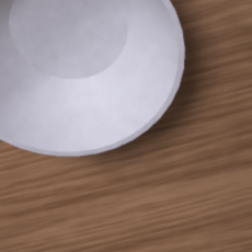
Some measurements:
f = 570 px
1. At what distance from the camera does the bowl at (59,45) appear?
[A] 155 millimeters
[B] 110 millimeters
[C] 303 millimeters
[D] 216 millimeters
C
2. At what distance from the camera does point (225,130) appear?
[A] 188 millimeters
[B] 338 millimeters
B
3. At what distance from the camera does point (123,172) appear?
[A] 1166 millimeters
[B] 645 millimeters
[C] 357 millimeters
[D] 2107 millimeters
C
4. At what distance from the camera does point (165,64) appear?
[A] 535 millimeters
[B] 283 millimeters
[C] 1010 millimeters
B
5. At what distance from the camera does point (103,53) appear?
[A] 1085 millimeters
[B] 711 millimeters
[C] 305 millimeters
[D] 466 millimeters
C
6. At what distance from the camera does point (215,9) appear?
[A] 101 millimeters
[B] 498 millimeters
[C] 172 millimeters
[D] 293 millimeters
D
